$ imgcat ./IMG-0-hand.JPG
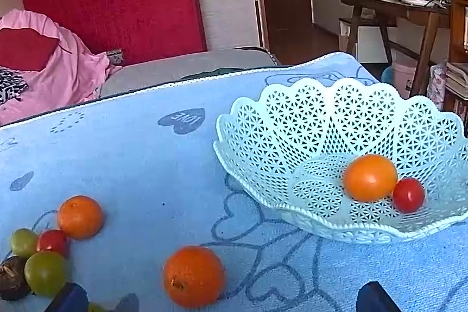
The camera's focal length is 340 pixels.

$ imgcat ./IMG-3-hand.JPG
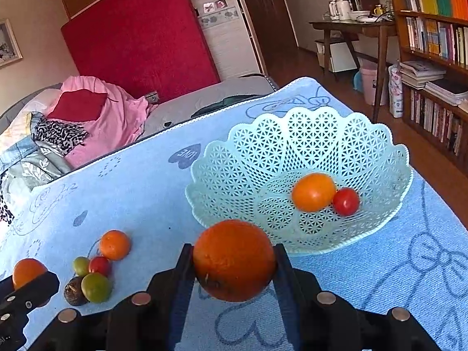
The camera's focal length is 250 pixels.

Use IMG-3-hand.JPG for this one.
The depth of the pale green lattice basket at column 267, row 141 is 31.3 cm.
